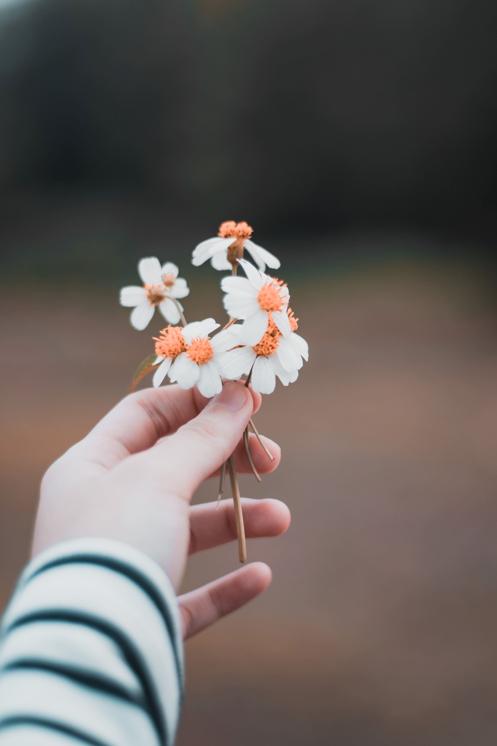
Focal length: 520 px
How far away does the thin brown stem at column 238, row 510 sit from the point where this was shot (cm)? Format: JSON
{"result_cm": 24.3}
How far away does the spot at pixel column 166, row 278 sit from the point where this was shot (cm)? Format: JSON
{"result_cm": 25.6}
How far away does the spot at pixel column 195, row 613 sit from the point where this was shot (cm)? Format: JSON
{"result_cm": 27.5}
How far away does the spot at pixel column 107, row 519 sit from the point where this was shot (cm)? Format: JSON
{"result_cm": 17.2}
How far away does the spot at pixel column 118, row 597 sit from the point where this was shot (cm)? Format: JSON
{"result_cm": 14.6}
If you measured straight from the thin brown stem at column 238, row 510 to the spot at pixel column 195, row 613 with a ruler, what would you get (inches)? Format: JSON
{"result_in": 2.9}
